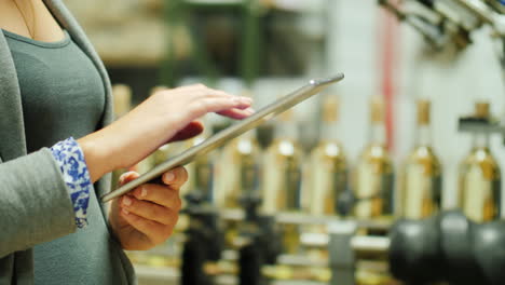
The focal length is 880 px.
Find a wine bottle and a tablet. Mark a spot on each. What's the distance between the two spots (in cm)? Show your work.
Wine bottle: at (284, 178), depth ≈ 171.5 cm
Tablet: at (227, 134), depth ≈ 77.3 cm
Offset across the image ≈ 11.5 cm
Depth offset = 171.5 − 77.3 = 94.2 cm
Distance = √(offset across the image² + depth offset²) = √(11.5² + 94.2²) = 94.9 cm
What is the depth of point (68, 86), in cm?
81.8
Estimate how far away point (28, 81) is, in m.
0.79
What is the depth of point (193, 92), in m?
0.81
